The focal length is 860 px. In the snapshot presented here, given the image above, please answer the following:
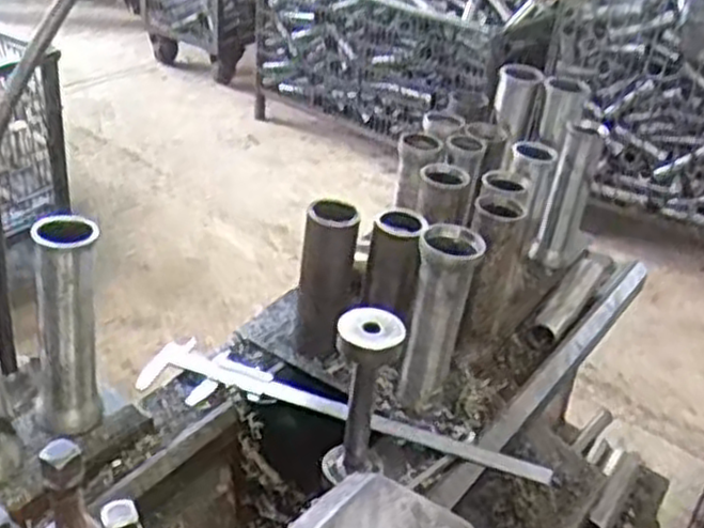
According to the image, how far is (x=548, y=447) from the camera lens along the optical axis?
0.916 meters

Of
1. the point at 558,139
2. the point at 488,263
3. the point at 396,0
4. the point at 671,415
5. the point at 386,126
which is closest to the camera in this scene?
the point at 488,263

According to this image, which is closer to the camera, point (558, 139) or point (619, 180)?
point (558, 139)

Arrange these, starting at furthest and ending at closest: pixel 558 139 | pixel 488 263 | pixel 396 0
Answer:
pixel 396 0 → pixel 558 139 → pixel 488 263

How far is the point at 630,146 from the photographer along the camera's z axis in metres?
2.544

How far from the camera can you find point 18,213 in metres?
2.251

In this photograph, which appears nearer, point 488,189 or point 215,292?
point 488,189

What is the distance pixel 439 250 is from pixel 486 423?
7.39 inches

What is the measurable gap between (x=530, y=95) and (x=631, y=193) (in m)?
1.673

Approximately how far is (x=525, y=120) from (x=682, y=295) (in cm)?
164.0

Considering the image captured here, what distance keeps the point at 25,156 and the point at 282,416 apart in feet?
5.257

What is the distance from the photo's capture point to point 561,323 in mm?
947

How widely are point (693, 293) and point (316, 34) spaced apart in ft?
4.700

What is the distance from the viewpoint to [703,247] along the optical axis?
8.739ft

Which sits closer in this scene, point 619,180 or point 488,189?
point 488,189

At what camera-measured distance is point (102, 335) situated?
7.085ft

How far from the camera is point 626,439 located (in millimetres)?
2075

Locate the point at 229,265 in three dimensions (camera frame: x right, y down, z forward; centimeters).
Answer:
(-34.7, 0.5, 241.0)

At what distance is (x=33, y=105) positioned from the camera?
2195mm

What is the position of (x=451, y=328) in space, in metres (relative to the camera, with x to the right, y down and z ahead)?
(0.092, 0.060, 0.800)

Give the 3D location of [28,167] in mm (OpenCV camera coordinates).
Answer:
(-864, -258, 2262)

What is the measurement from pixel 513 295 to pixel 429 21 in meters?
1.671

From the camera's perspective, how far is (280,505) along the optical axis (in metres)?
0.929
